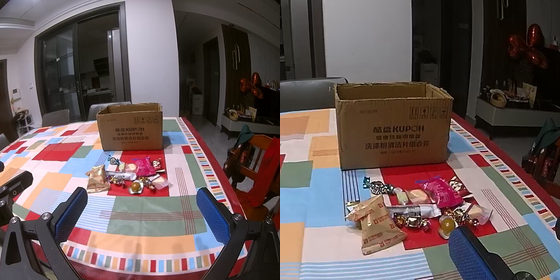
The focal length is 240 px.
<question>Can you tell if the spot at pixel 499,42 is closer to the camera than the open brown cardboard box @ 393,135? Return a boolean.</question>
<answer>false</answer>
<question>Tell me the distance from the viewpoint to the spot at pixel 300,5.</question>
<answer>Relative to the camera, the spot at pixel 300,5 sits at a depth of 1.347 metres.</answer>
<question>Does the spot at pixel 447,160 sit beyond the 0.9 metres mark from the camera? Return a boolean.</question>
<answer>false</answer>
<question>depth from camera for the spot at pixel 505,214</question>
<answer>Relative to the camera, the spot at pixel 505,214 sits at a depth of 0.401 metres.</answer>
